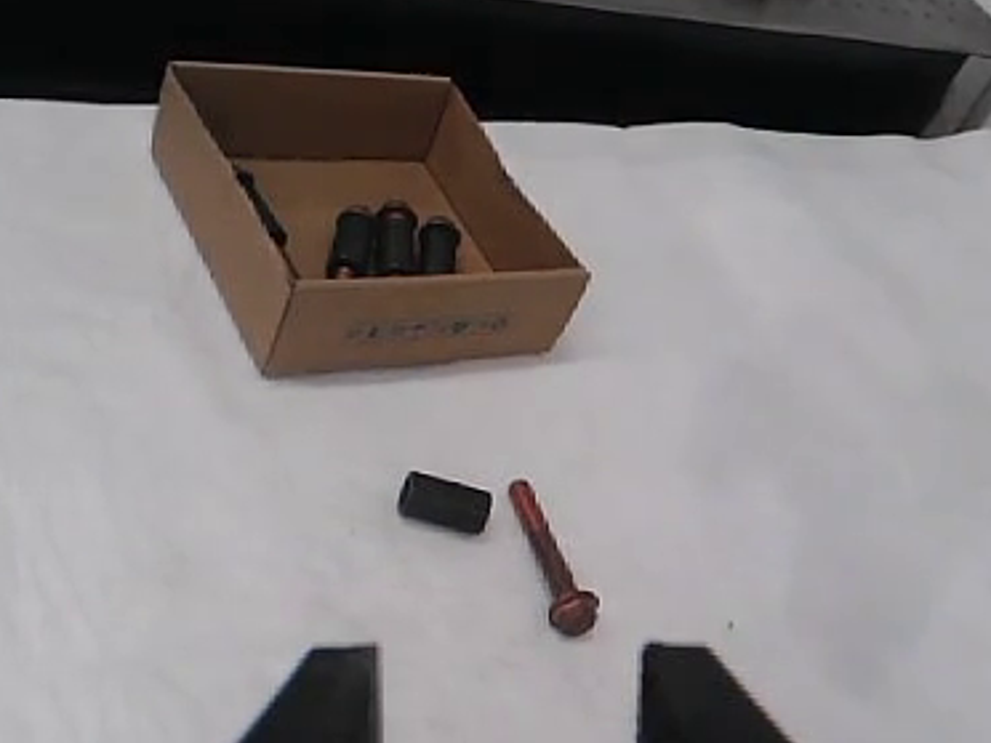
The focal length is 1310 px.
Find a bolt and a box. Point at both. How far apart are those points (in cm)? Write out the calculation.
Bolt: at (544, 555), depth ≈ 50.3 cm
Box: at (430, 318), depth ≈ 54.2 cm
Difference in the image plane ≈ 10.4 cm
Depth difference = 54.2 - 50.3 = 3.9 cm
Straight-line distance = √(difference in the image plane² + depth difference²) = √(10.4² + 3.9²) = 11.1 cm
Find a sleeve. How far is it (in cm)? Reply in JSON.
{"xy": [446, 504], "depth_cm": 49.6}
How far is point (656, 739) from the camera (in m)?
0.105
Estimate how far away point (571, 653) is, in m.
0.482
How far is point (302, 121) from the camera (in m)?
0.614
